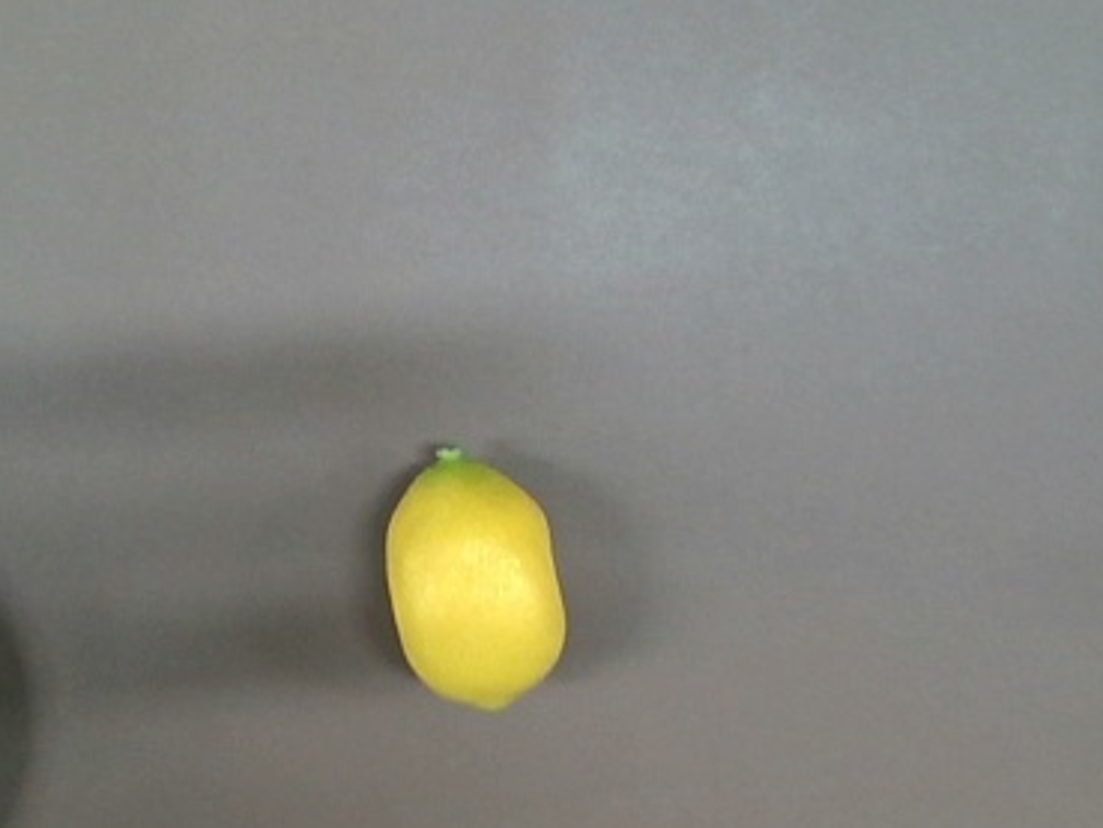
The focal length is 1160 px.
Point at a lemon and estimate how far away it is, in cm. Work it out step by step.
Position in the image: (479, 581)
Edges: (447, 445), (497, 710)
Apparent size = √((497 - 447)² + (710 - 445)²) = 270 px
Actual size ≈ 9.4 cm
Distance from the camera = focal length · actual size / apparent size = 1160 · 9.4 / 270 = 40.4 cm
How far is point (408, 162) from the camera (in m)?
0.41
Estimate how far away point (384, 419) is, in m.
0.42
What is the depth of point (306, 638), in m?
0.44
